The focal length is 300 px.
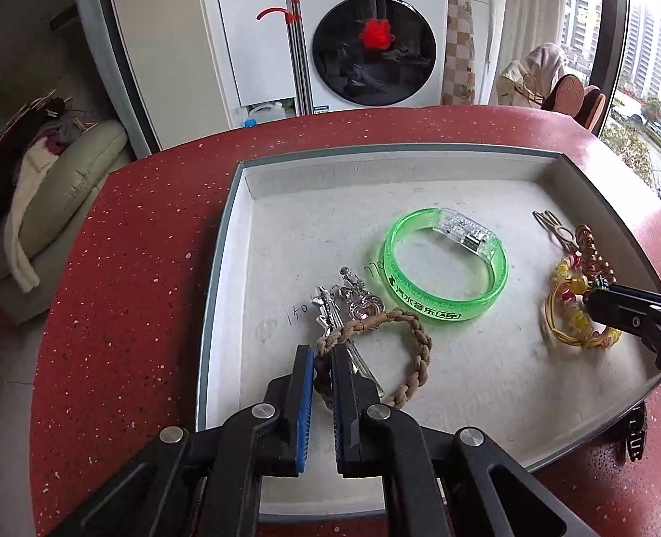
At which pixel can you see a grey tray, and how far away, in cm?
(224, 256), 14.8 cm

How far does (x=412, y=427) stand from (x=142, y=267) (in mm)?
208

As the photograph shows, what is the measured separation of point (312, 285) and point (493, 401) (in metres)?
0.12

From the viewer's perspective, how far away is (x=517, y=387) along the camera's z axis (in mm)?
119

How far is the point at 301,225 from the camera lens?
198 millimetres

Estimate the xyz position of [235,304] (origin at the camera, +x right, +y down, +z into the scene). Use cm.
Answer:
(-5.1, 1.9, 15.1)

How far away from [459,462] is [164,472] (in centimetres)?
7.1

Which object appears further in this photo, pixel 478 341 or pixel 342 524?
pixel 478 341

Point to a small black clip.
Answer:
[634, 435]

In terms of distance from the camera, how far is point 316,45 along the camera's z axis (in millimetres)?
865

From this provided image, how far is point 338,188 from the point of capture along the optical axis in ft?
0.72

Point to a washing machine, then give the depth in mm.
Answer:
(369, 34), 848 mm

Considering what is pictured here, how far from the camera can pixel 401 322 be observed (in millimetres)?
147

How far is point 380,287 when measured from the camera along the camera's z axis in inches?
6.37

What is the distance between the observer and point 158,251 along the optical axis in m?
0.20

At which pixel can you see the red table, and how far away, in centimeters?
(128, 247), 20.8 centimeters

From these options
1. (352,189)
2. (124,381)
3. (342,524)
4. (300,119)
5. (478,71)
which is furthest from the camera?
(478,71)

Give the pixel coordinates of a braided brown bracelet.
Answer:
(417, 331)

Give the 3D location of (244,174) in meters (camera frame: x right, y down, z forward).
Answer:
(-0.062, -0.069, 0.202)

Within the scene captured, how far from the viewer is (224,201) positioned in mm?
229

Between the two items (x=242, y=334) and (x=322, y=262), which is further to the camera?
(x=322, y=262)

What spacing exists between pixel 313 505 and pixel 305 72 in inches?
41.88

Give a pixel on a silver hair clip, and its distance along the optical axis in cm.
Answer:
[331,307], 15.3 cm
